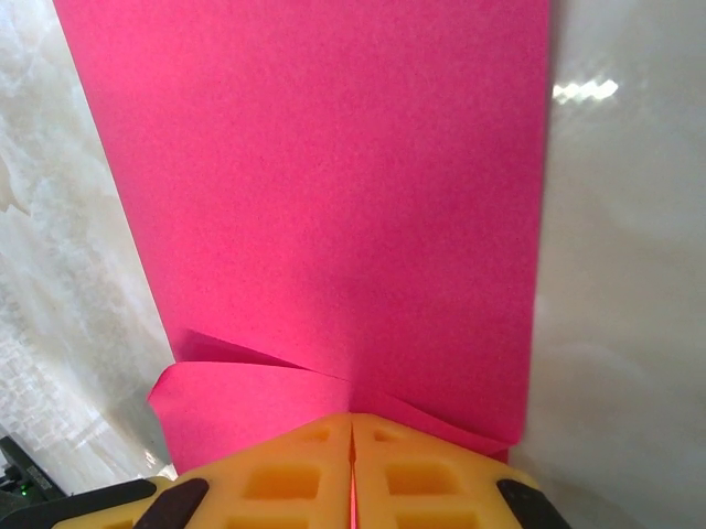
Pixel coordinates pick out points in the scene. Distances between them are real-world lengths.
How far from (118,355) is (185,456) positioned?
45 millimetres

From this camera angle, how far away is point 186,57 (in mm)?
78

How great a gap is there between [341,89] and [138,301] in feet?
0.329

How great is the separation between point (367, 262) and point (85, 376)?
0.184 meters

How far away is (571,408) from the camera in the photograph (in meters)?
0.061

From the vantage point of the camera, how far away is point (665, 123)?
4.3cm

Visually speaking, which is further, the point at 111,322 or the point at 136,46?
the point at 111,322

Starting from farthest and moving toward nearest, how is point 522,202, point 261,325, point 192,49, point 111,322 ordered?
point 111,322 > point 261,325 > point 192,49 > point 522,202

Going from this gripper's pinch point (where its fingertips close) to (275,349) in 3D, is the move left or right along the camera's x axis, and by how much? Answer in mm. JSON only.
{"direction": "left", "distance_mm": 18}

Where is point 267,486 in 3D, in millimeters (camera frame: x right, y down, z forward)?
(-14, 36, 71)

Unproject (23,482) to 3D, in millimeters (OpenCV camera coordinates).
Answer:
(-293, 189, 382)

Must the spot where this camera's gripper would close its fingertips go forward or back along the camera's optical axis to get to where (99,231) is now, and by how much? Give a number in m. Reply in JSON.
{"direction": "forward", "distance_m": 0.036}

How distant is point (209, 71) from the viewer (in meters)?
0.076

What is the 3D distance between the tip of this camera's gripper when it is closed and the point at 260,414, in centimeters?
3.0

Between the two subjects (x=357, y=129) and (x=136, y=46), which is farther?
(x=136, y=46)

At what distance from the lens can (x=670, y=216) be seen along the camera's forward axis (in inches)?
1.79

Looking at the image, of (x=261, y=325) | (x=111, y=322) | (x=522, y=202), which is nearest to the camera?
(x=522, y=202)

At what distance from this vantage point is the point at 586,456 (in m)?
0.062

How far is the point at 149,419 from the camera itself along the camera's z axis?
168 millimetres

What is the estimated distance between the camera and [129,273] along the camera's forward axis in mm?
128

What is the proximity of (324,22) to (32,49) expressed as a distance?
9.6 cm

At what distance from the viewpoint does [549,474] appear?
0.220ft

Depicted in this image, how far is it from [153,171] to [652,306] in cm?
9.7

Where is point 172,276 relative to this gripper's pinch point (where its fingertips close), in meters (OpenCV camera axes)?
(-0.047, -0.034, 0.018)

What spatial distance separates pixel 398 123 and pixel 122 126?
0.071 m

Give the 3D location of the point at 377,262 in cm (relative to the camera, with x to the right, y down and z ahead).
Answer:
(0.4, -0.1, 7.2)

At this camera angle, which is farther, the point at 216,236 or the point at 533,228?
the point at 216,236
